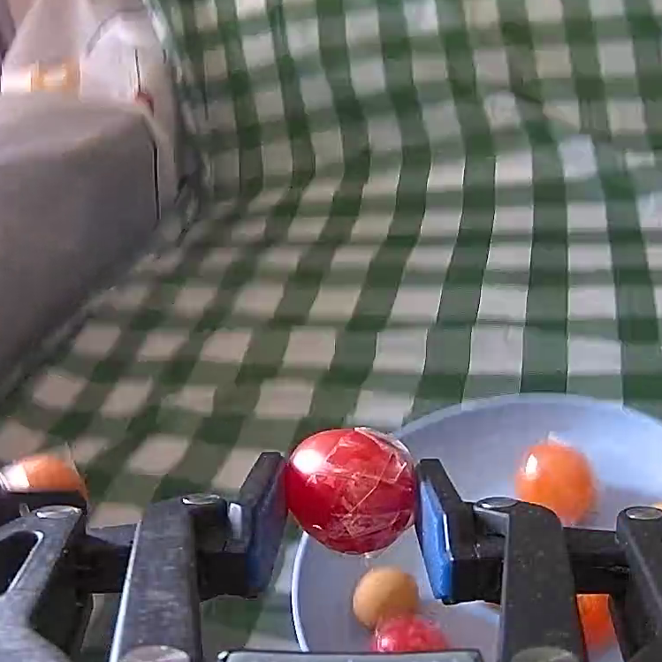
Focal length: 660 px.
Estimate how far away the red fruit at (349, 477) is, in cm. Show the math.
Actual size ≈ 2.7 cm
Endpoints: (348, 429), (353, 554)
Apparent size = √((353 - 348)² + (554 - 429)²) = 125 px
Distance from the camera = focal length × actual size / apparent size = 660 × 2.7 / 125 = 14.3 cm
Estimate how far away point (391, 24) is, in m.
0.606
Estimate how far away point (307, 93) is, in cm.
64.9
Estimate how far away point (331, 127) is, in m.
0.650
